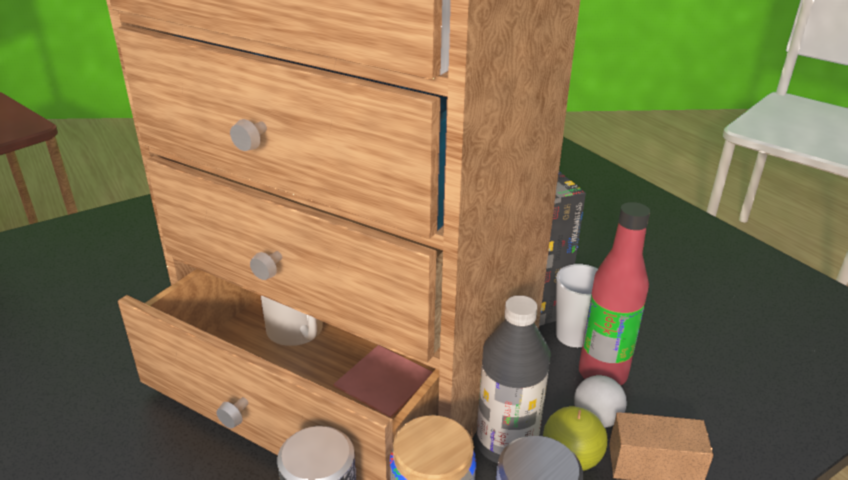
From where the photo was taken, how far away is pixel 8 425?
79.5 centimetres

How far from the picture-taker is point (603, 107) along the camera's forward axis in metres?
3.25

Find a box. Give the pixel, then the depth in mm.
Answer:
(659, 448), 712 mm

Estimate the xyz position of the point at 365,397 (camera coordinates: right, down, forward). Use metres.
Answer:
(-0.067, 0.179, 0.809)

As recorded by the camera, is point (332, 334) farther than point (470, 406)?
Yes

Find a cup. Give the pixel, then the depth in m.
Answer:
[573, 302], 0.869 m

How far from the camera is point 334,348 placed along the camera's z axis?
0.88 m

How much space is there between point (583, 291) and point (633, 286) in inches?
5.91

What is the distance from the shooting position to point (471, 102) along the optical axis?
53.4cm

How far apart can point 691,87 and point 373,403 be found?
112.86 inches

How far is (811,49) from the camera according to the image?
2097 millimetres

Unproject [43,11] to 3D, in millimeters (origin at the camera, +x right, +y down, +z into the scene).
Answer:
(-1536, -922, 2868)

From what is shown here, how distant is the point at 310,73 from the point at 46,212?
2.23 m

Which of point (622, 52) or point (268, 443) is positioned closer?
point (268, 443)

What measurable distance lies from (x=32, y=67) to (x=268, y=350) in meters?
2.70

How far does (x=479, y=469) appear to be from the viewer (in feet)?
2.46

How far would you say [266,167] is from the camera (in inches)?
25.67

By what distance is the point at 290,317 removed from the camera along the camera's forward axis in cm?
86.2
